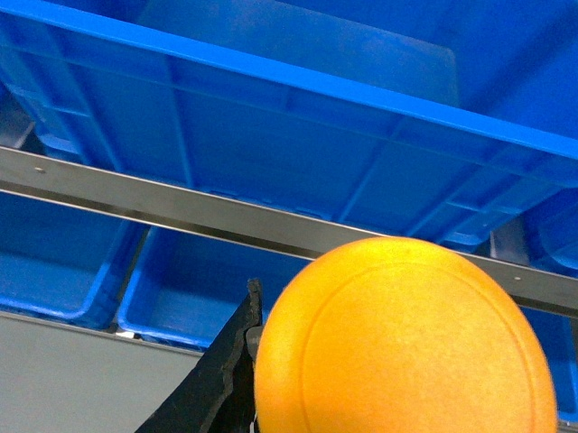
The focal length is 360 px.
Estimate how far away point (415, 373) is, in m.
0.063
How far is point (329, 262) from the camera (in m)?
0.070
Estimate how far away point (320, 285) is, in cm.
6.9
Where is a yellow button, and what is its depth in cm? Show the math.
Position in the image: (406, 343)
Opposite edges: (262, 334), (535, 334)
Apparent size = 535 − 262 = 273 px
Real size ≈ 5.1 cm
Distance from the camera = focal length × real size ÷ apparent size = 360 × 5.1 ÷ 273 = 6.7 cm
